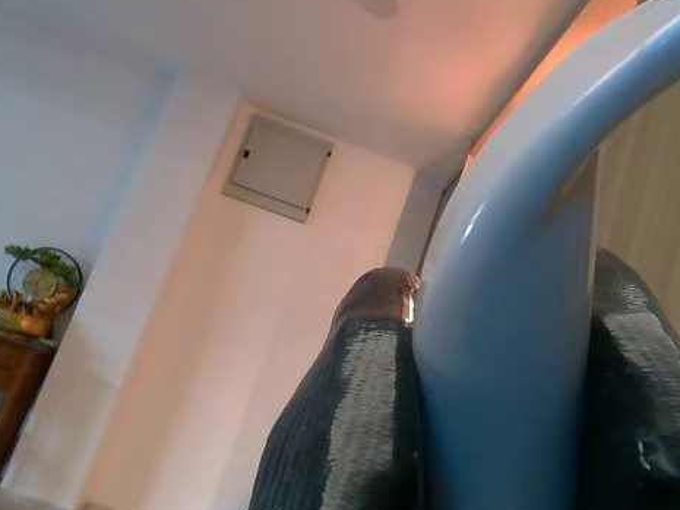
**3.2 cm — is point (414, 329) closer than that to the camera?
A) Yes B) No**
B)

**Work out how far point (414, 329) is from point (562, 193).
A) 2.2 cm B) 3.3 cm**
A)

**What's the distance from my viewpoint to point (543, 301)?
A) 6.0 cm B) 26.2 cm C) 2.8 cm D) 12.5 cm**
A)

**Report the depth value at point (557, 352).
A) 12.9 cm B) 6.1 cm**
B)

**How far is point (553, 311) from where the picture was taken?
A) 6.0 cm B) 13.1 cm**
A)

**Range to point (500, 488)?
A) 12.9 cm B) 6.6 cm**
B)

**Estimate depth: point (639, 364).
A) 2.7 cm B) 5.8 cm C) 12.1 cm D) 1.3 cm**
B)

